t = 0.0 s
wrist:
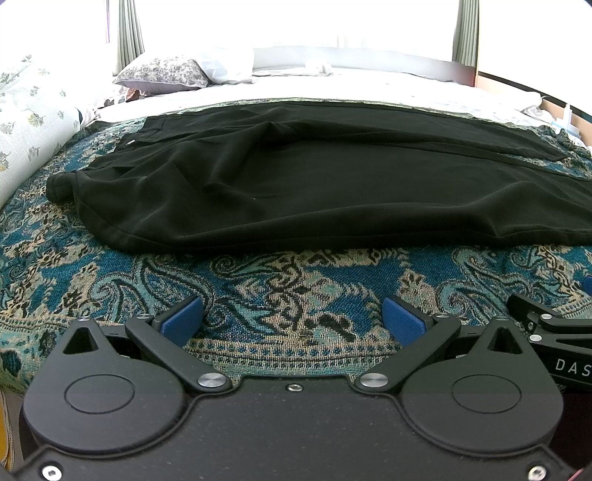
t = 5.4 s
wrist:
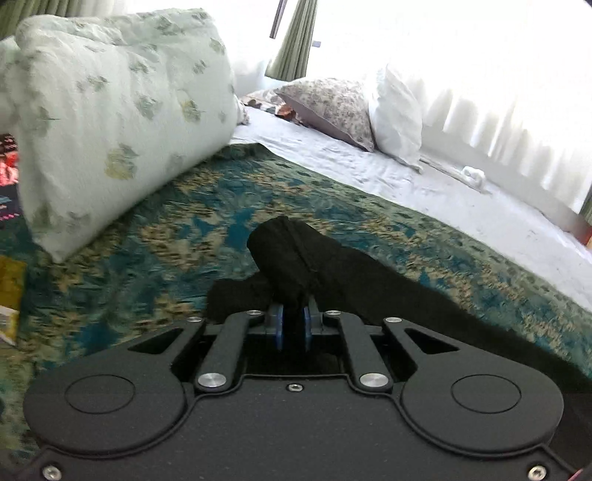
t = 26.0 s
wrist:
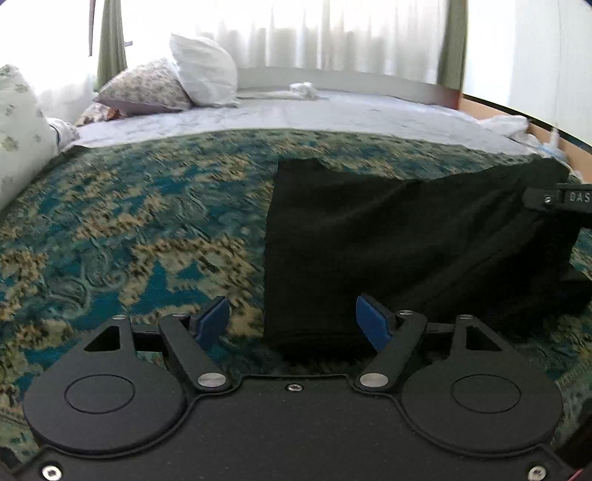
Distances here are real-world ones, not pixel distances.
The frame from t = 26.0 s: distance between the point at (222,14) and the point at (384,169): 61 in.
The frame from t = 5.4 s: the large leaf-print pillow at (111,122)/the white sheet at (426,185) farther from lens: The white sheet.
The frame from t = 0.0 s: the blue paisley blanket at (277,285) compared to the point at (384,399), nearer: The point at (384,399).
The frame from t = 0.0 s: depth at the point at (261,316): 6 in.
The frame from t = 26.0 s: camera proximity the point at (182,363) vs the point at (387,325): The point at (182,363).
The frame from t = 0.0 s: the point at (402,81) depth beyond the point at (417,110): 20 in.
